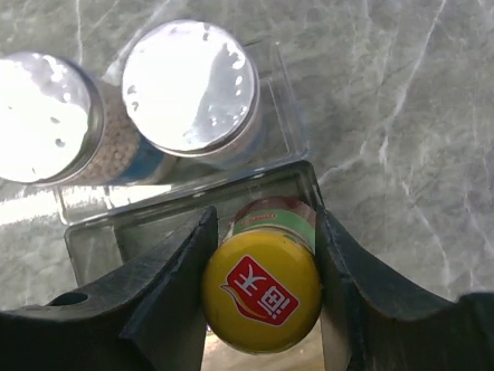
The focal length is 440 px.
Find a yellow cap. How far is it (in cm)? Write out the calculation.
Pixel: (260, 279)
Edge pixels: (261, 230), (261, 352)
Span in pixels = 352 - 230 = 122 px
Actual span ≈ 3.2 cm
Depth = focal length * actual span / span in pixels = 440 * 3.2 / 122 = 11.5 cm
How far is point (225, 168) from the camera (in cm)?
33.1
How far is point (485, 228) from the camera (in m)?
0.334
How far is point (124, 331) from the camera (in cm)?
6.3
